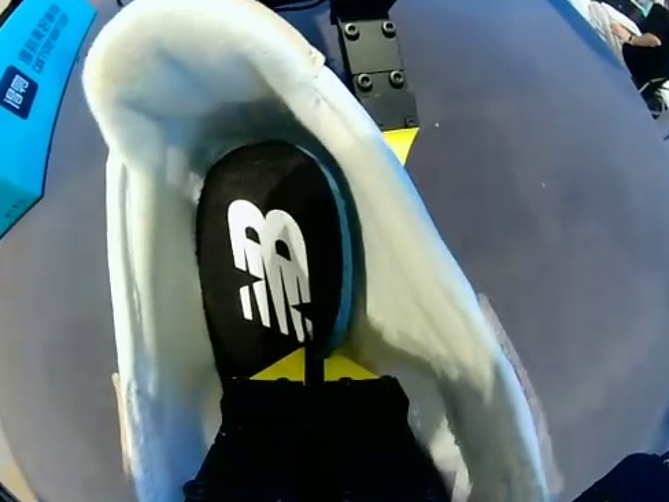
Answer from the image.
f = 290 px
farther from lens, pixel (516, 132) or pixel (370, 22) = pixel (516, 132)
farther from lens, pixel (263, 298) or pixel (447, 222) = pixel (447, 222)
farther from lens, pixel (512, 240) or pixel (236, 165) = pixel (512, 240)
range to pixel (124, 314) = 0.06 metres
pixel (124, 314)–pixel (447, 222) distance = 0.14 metres
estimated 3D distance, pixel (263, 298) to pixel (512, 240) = 0.13 metres
